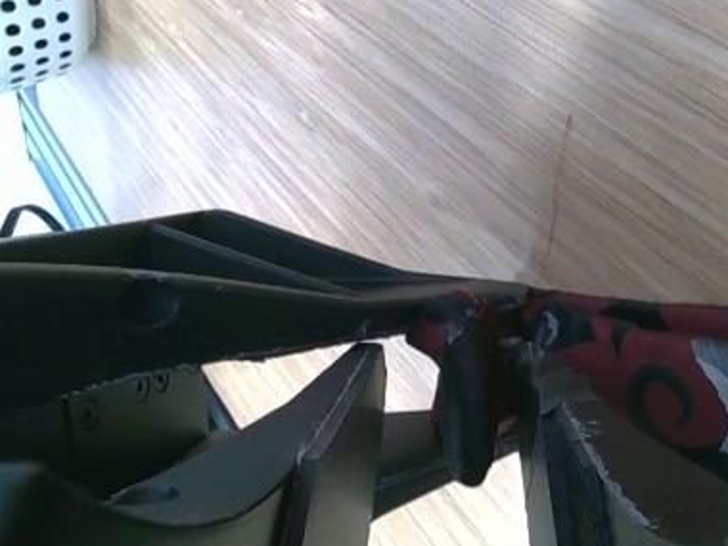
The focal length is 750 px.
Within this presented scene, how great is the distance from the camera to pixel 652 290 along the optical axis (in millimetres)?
133

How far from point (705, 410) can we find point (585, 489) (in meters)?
0.05

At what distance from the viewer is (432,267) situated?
0.20 meters

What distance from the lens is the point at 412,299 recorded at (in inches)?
5.76

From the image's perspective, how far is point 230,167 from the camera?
30.1 cm

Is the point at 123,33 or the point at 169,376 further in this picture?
the point at 123,33

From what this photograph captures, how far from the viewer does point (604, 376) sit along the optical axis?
0.439ft

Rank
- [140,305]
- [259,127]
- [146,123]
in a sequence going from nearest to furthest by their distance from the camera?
1. [140,305]
2. [259,127]
3. [146,123]

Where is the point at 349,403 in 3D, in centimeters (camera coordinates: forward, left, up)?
(10.7, 0.2, -1.8)

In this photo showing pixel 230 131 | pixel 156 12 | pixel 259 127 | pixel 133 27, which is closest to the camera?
pixel 259 127

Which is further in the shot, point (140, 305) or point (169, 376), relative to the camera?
point (169, 376)

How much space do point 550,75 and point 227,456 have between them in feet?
0.31

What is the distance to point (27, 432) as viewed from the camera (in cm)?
13.3

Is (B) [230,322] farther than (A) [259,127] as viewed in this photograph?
No

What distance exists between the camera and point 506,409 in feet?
0.47

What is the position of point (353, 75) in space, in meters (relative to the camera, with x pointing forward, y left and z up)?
(0.204, 0.002, 0.053)

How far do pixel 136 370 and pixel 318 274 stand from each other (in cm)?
5.2

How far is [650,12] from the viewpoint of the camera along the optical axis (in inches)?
4.63

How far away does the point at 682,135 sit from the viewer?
11.9 centimetres

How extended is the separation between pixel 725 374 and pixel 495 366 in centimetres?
4.3

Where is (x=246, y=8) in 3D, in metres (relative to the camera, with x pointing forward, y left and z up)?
(0.250, 0.038, 0.086)

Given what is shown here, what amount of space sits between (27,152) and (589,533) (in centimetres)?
73.7

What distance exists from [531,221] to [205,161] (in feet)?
0.65
